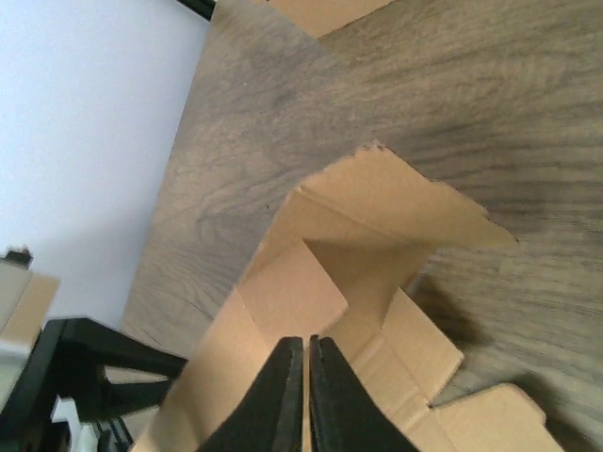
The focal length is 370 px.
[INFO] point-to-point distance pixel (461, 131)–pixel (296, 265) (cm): 12.7
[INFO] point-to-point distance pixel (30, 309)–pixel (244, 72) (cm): 43.7
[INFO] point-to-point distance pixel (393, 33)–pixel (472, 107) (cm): 10.9
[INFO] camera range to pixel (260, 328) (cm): 15.6
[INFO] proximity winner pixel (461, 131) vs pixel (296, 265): pixel (296, 265)
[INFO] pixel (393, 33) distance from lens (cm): 27.8
